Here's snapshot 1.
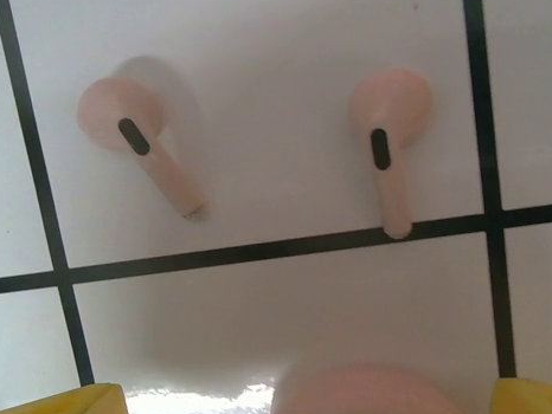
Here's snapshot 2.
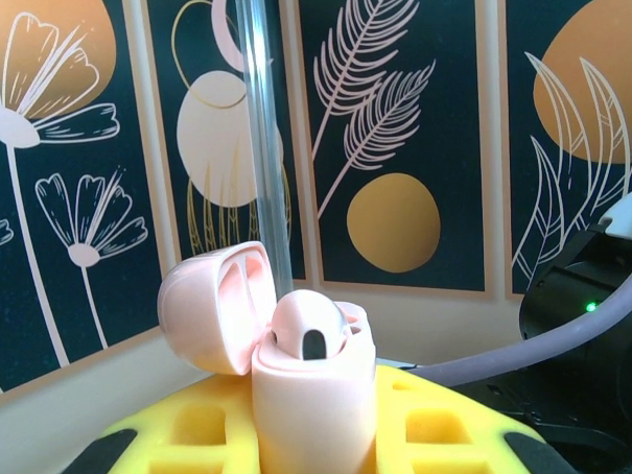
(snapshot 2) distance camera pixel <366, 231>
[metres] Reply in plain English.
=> Judging by eye, pixel <366, 231> is 0.776 m from the camera.
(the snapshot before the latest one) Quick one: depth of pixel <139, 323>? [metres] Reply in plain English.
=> Measured from the camera, pixel <139, 323> is 0.111 m away.
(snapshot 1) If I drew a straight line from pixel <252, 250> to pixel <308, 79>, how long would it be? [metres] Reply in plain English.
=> Straight-line distance, pixel <252, 250> to pixel <308, 79>: 0.039 m.
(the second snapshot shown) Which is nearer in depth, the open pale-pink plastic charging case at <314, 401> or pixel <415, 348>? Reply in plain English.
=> When the open pale-pink plastic charging case at <314, 401> and pixel <415, 348> are compared by distance to the camera, the closer is the open pale-pink plastic charging case at <314, 401>.
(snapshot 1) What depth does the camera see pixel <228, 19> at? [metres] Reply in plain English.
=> The depth at pixel <228, 19> is 0.101 m.
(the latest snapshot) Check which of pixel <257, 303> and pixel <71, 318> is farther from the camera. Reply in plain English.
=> Comparing pixel <257, 303> with pixel <71, 318>, the object at greater depth is pixel <71, 318>.
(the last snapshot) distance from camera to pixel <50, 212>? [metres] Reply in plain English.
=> The image puts pixel <50, 212> at a depth of 0.508 m.
